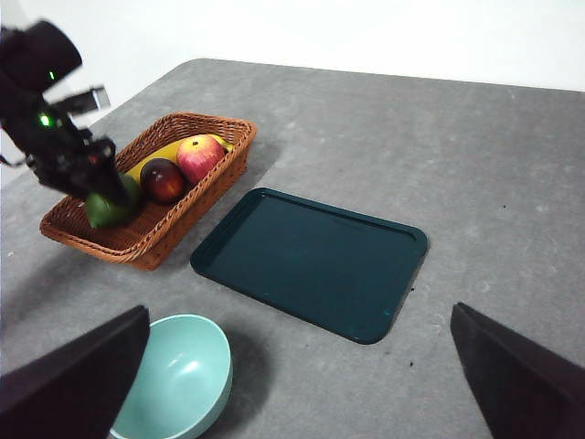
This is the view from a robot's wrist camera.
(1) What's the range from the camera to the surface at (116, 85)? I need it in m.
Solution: Approximately 1.178 meters.
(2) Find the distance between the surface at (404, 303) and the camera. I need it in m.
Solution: Its depth is about 0.435 meters.
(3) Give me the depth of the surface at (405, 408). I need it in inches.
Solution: It's about 14.3 inches away.
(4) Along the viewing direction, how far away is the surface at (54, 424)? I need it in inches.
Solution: Depth: 3.3 inches.
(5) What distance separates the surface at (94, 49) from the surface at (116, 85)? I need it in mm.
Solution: Around 103 millimeters, point to point.
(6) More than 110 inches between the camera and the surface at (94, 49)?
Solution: Nope.
